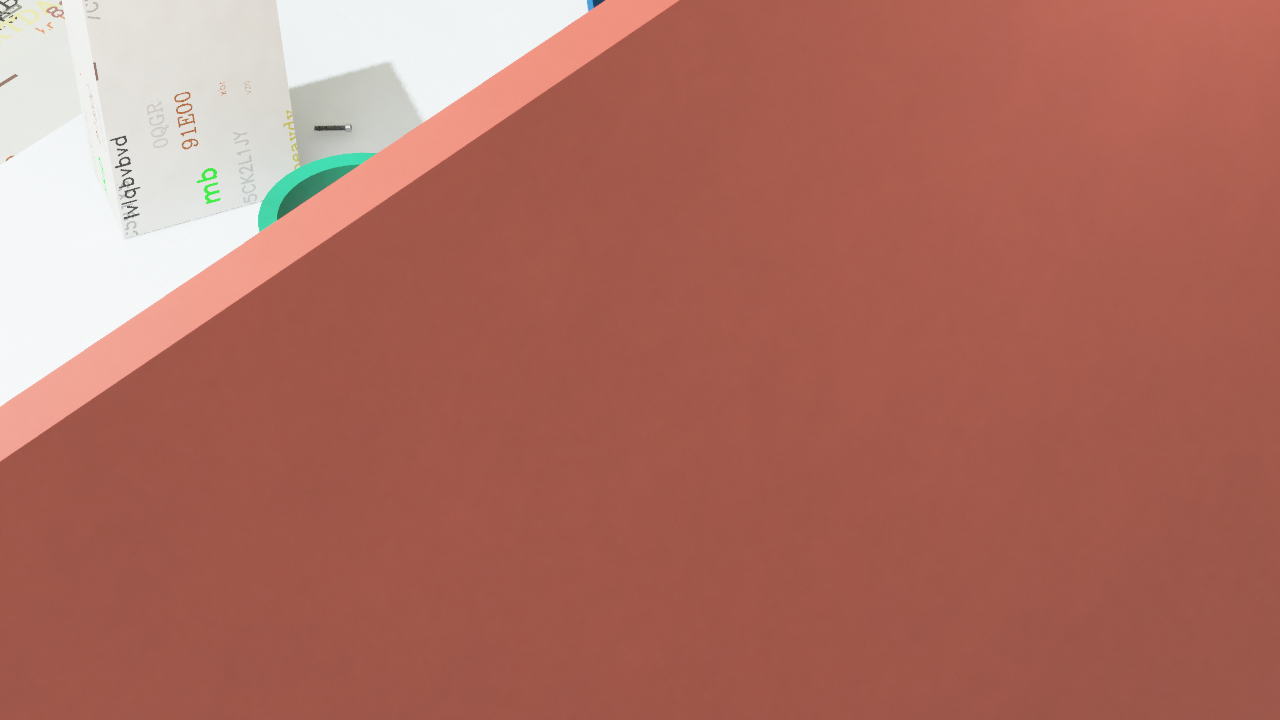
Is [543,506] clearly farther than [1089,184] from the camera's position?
No

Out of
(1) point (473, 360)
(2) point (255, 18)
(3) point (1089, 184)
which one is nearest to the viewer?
(1) point (473, 360)

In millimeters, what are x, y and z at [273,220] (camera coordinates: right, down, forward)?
(-184, -70, 2256)

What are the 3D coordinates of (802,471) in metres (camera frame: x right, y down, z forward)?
(0.064, 0.044, 1.761)

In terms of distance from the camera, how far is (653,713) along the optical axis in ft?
5.767

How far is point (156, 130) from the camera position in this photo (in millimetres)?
2291

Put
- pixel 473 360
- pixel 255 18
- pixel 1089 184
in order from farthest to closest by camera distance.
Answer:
pixel 255 18 > pixel 1089 184 > pixel 473 360

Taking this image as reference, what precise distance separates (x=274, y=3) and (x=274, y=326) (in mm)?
811

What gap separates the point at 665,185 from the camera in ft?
5.273

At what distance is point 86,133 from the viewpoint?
2.354 meters

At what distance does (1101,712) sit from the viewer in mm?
2043

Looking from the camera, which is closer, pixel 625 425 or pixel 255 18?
pixel 625 425

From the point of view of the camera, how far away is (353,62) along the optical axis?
2429mm

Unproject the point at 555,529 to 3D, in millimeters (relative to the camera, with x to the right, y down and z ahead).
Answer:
(-31, 62, 1651)

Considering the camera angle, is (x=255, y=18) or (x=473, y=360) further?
(x=255, y=18)

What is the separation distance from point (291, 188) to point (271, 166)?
0.200 ft

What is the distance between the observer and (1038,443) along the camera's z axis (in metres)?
1.891

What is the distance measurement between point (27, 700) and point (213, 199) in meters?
0.886

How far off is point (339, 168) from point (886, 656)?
0.533m

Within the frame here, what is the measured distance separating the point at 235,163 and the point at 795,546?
630 millimetres

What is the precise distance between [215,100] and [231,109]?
0.011 m

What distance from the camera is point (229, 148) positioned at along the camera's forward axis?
231.5 centimetres

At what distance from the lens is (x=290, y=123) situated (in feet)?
7.609
